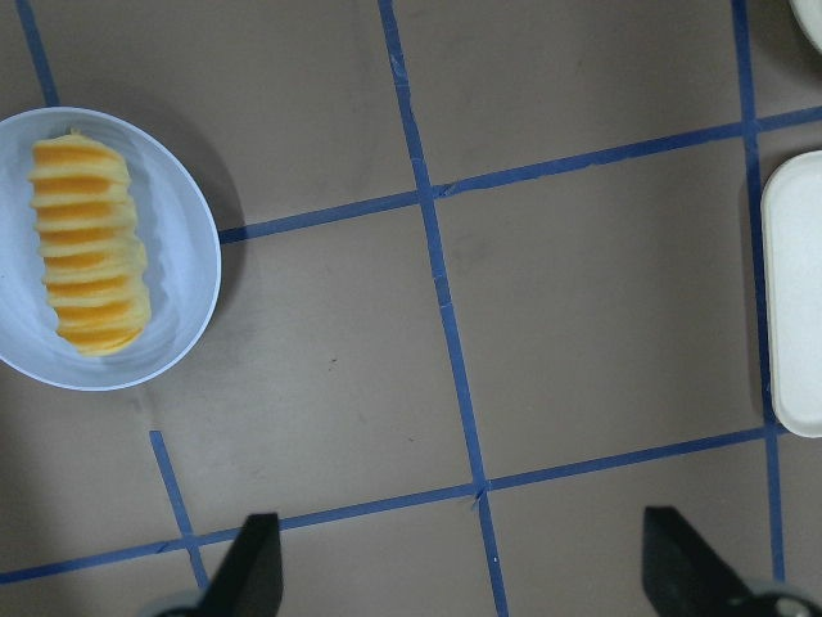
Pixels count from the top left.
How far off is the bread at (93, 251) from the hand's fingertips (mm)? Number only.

342

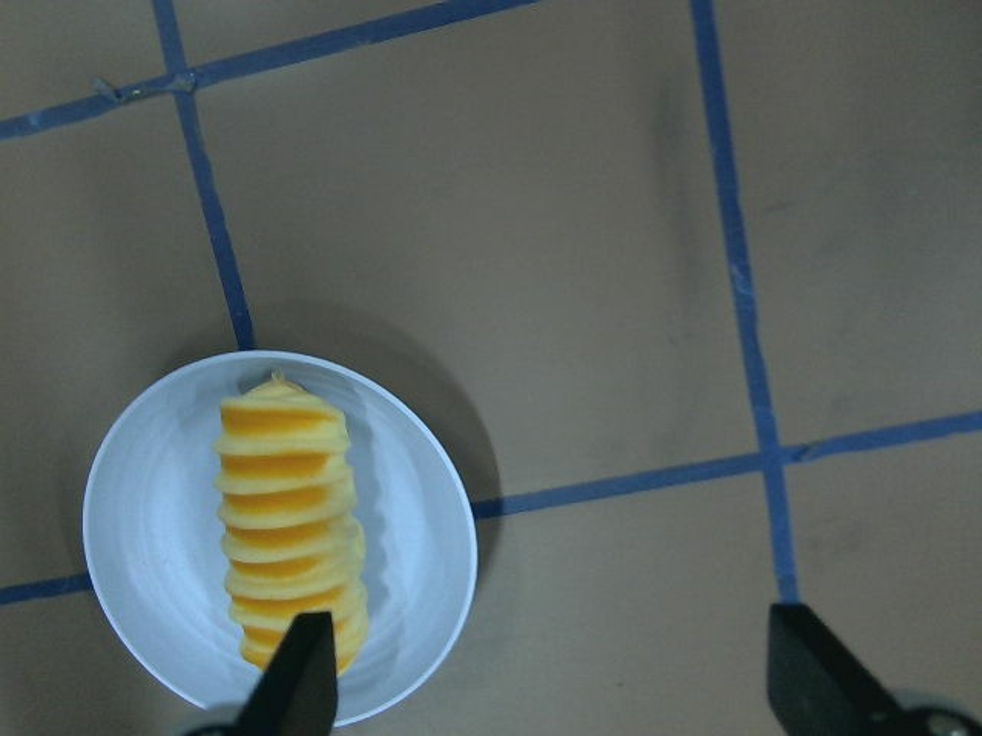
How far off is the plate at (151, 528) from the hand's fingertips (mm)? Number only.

291

